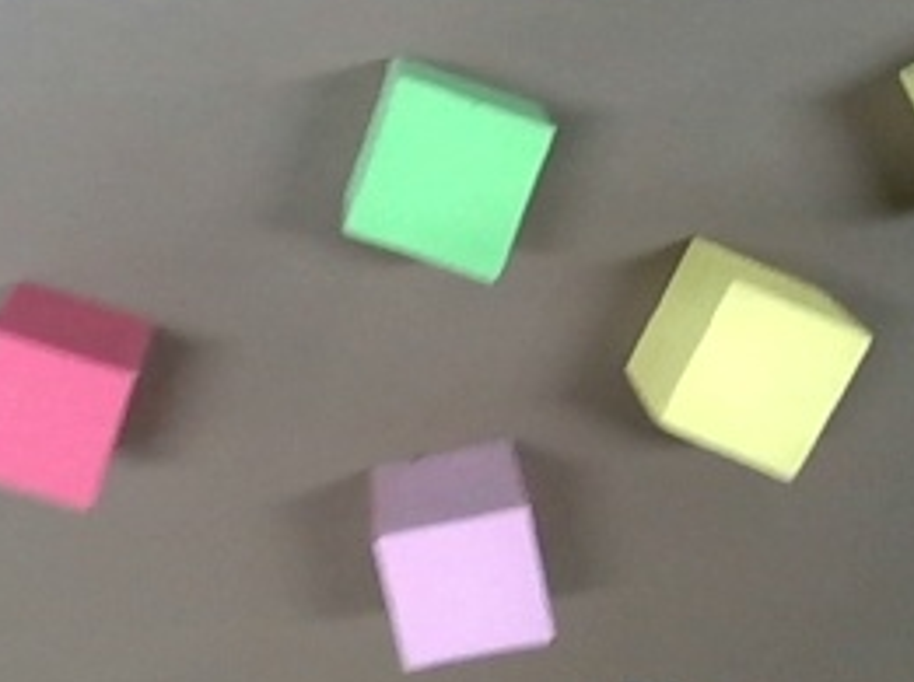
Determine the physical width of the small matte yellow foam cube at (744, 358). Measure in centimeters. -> I'd say 7.5 cm.
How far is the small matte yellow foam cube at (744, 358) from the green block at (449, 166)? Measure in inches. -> Estimated: 5.2 in.
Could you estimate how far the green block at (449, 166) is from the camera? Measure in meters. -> Maybe 0.486 m.
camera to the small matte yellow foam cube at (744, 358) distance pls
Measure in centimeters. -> Estimated at 50.4 cm.
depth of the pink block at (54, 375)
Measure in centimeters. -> 51.0 cm from the camera.
